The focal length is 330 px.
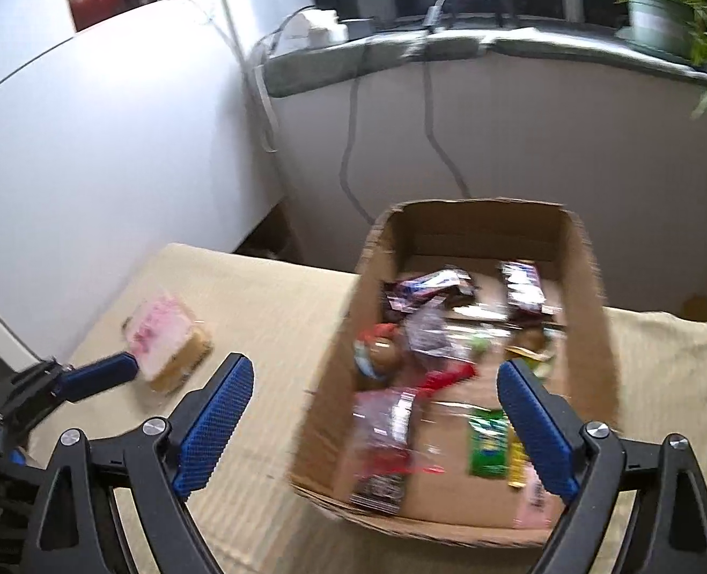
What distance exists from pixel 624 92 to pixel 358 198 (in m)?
0.53

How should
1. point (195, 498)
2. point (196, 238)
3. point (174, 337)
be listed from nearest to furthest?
point (195, 498)
point (174, 337)
point (196, 238)

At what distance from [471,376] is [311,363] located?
0.14 m

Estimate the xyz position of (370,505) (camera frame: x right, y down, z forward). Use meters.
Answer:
(0.009, 0.135, 0.173)

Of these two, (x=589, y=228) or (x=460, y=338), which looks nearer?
(x=460, y=338)

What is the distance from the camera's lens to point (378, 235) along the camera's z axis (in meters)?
0.28

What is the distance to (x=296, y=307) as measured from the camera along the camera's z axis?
0.33 m

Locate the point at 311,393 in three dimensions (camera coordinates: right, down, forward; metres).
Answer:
(-0.025, 0.062, 0.185)

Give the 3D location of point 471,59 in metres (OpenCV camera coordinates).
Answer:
(0.166, -0.324, 0.368)

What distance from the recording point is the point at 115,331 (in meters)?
0.36

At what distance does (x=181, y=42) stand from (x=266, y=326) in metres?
0.52

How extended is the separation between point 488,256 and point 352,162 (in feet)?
1.25

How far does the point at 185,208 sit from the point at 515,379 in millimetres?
588

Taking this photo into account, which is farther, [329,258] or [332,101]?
[329,258]

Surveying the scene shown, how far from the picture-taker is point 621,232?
1.425 feet

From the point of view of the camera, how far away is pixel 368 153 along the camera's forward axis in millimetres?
564

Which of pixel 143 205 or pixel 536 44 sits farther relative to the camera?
pixel 143 205

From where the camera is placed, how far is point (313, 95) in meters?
0.52

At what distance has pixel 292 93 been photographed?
21.13 inches

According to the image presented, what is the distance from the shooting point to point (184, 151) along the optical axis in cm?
49.5

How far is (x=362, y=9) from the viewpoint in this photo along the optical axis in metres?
0.89

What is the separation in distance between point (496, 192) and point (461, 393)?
0.41 metres

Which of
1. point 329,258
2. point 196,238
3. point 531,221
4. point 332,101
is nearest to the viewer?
point 531,221
